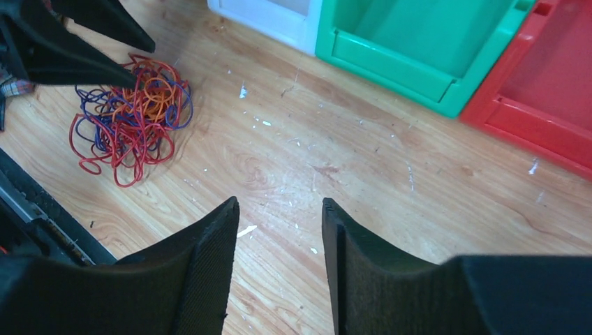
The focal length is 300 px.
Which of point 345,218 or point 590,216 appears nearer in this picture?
point 345,218

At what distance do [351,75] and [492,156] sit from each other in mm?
132

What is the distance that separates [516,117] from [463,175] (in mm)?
60

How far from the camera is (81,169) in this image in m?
0.35

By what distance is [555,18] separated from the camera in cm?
22.5

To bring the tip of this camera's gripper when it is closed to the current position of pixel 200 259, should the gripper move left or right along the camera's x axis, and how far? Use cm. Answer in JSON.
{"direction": "left", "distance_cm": 2.1}

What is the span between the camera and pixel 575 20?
0.725 ft

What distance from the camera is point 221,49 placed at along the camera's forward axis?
312 millimetres

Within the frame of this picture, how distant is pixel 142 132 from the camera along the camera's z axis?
29.2 cm

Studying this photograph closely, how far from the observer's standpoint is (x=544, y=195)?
219 millimetres

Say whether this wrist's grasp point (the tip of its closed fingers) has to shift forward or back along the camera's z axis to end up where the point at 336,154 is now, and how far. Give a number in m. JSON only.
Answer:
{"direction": "forward", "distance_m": 0.117}

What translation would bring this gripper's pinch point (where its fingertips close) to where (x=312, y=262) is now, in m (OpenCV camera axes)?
(0.023, 0.066, 0.114)

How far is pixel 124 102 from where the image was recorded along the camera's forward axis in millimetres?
293

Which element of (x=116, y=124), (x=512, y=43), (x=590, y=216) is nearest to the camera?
(x=512, y=43)

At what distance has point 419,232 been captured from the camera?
241 mm

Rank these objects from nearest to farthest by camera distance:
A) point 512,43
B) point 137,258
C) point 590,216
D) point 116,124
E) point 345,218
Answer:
1. point 137,258
2. point 345,218
3. point 512,43
4. point 590,216
5. point 116,124

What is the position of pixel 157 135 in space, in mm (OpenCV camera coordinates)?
(-140, -32, 308)

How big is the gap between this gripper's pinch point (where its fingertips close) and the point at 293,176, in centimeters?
12.7

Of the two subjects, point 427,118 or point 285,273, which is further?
point 285,273

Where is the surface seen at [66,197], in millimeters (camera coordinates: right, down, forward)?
(-271, 38, 356)

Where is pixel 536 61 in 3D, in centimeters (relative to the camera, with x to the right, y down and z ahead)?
(18.5, -7.9, 22.5)

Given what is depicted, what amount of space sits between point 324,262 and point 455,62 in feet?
0.65

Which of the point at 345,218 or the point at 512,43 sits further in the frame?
the point at 512,43

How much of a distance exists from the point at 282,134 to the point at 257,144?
0.03 metres

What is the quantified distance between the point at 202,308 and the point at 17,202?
1.459 ft

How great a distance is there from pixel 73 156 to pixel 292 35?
0.993 ft

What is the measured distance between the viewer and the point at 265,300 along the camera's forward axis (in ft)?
0.89
